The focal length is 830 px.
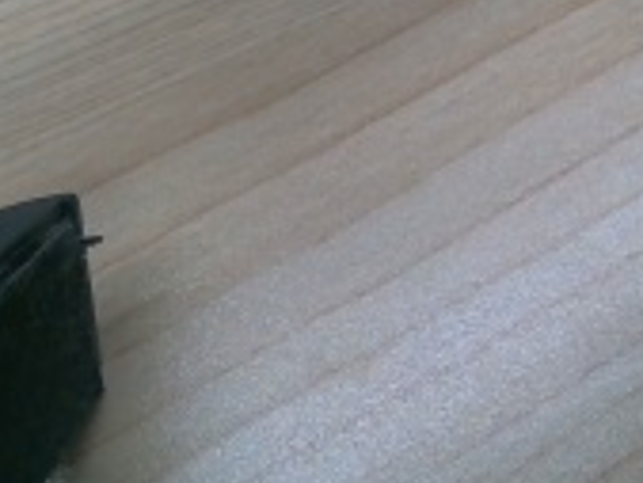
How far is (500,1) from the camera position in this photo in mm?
118

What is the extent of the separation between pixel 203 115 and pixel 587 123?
5.3cm

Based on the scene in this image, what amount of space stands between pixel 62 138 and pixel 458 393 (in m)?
0.06

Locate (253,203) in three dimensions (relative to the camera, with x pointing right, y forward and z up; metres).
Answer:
(-0.009, 0.109, 0.005)

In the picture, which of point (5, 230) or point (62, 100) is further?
point (62, 100)

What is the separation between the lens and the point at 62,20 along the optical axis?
0.12 meters

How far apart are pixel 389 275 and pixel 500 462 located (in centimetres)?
2.6

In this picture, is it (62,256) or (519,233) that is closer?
(62,256)

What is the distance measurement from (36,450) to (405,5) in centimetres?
7.6

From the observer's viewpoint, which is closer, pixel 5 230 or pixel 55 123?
pixel 5 230

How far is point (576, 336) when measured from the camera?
98mm

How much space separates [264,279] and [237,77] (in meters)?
0.03

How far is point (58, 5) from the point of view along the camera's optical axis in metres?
0.12

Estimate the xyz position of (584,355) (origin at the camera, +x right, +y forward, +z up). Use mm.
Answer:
(31, 97, -14)

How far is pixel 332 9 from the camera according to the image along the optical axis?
0.393ft

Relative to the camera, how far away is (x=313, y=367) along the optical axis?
0.10 meters

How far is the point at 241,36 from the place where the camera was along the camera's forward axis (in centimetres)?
11.9

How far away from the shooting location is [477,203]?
106 mm

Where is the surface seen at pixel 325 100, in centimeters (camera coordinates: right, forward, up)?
(0.1, 11.4, 2.0)

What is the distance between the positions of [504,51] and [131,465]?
0.07 metres

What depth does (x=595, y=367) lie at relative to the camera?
0.316 feet
